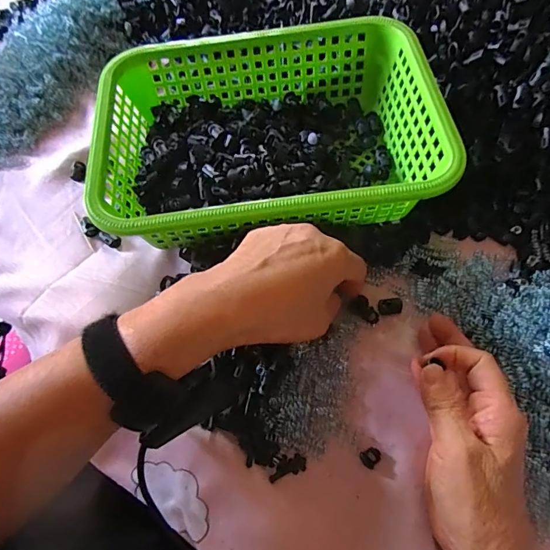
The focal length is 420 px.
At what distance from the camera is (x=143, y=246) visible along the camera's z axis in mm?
402

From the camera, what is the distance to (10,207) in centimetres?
43.7

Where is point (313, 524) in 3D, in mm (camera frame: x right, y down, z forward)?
(26, 166, 274)

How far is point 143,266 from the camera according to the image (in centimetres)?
39.0

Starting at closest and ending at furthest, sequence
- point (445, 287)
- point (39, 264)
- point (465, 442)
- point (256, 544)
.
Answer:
point (465, 442) < point (256, 544) < point (445, 287) < point (39, 264)

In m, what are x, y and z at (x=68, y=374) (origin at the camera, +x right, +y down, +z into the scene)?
(-0.110, 0.053, 0.221)

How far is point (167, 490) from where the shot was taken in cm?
30.8

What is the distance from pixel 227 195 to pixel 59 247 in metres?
0.180

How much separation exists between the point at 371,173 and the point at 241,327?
227 mm

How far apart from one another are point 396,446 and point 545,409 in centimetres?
11.0

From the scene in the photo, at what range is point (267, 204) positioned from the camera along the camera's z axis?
31.4 cm

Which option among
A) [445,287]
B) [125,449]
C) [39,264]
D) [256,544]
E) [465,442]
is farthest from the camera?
[39,264]

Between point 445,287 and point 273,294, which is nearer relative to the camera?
point 273,294

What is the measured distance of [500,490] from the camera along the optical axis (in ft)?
0.746

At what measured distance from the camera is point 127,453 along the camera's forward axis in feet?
1.045

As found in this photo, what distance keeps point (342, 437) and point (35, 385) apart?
0.211 m

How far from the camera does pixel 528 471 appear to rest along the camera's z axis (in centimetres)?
29.2

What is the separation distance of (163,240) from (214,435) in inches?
6.70

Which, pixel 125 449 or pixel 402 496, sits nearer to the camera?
pixel 402 496

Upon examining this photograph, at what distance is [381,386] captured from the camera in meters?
0.331

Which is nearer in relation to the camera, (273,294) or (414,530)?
(273,294)

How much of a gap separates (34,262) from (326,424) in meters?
0.307

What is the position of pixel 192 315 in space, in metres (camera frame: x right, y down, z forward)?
(-0.045, 0.022, 0.228)
